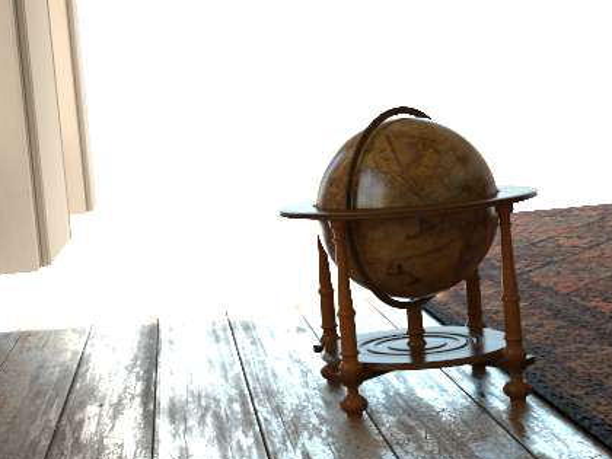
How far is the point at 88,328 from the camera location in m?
9.41

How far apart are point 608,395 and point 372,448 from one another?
4.07ft

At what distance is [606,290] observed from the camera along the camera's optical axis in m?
9.16

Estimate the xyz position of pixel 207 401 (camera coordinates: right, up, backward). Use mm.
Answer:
(-516, -901, -6757)

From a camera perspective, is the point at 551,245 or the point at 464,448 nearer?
the point at 464,448

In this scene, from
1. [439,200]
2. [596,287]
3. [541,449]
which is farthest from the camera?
[596,287]

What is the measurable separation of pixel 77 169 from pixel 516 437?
16.2m

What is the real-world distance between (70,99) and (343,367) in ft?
51.0

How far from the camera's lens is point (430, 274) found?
6289 mm

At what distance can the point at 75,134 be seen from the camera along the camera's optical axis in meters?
21.0

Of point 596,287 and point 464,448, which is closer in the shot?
point 464,448

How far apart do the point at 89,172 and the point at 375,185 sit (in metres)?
16.2

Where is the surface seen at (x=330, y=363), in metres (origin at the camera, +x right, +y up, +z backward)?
(0.11, -0.66, -6.46)

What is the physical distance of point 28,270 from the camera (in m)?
13.3

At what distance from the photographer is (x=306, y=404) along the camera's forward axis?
21.5 feet

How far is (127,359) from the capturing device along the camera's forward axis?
26.6 ft

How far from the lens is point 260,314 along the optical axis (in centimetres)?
950

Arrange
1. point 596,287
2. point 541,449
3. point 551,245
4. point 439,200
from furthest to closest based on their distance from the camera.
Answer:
point 551,245 → point 596,287 → point 439,200 → point 541,449

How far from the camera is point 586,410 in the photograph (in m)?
5.95

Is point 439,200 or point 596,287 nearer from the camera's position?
point 439,200

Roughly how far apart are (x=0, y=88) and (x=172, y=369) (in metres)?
6.40

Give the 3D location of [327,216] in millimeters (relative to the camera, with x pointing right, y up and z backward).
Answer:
(95, 61, -6104)

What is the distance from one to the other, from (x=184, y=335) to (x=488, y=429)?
133 inches
